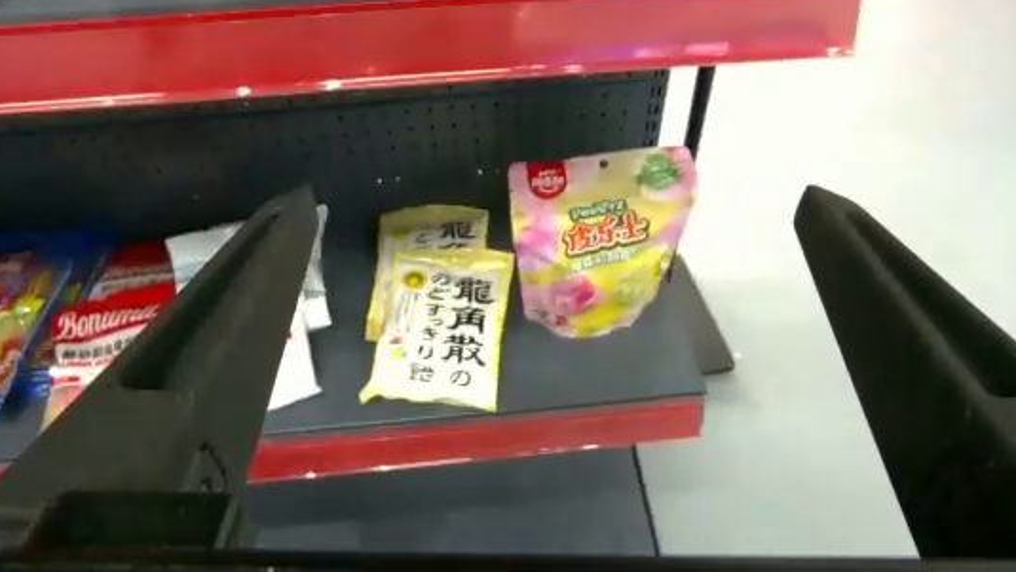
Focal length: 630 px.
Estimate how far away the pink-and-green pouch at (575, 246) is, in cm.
60.3
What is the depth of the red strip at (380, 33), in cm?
28.5
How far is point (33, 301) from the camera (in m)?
0.67
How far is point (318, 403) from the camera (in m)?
0.60
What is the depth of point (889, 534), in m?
1.01
